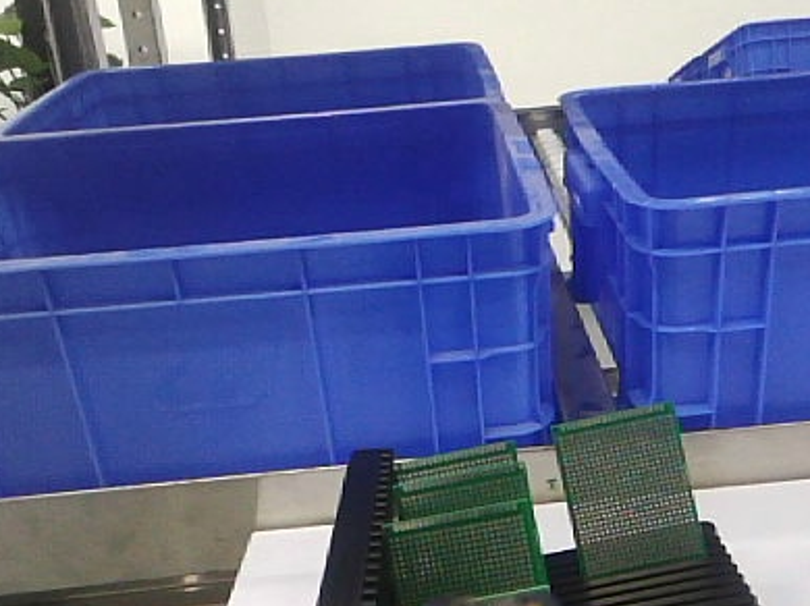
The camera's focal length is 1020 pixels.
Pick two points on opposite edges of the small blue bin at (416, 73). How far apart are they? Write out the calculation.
Actual size ≈ 41.5 cm
Edges: (34, 104), (491, 69)
Size in the image = √((491 - 34)² + (104 - 69)²) = 458 px
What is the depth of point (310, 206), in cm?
84.3
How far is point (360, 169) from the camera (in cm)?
83.2
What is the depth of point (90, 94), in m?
1.027
